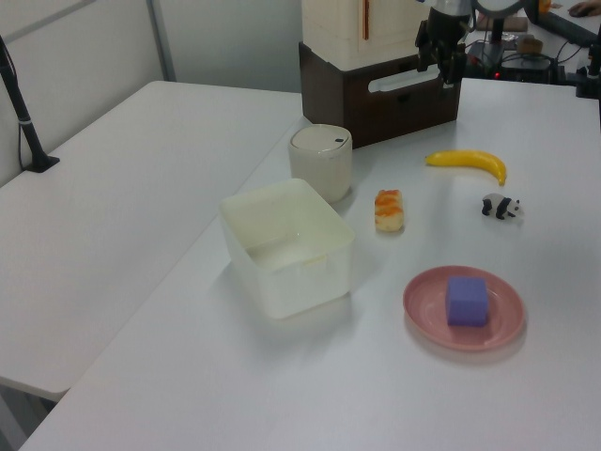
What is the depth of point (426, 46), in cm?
114.4
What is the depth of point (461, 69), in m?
1.09
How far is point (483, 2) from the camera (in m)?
0.90
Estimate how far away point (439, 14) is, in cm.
105.7
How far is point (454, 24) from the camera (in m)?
1.05
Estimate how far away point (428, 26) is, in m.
1.08
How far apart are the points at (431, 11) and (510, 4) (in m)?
0.20
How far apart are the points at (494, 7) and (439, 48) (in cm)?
21.1
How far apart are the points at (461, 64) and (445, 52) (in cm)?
4.1
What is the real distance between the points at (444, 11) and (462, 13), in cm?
3.2
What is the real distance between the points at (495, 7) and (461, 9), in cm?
13.3
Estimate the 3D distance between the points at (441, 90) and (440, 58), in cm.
6.5
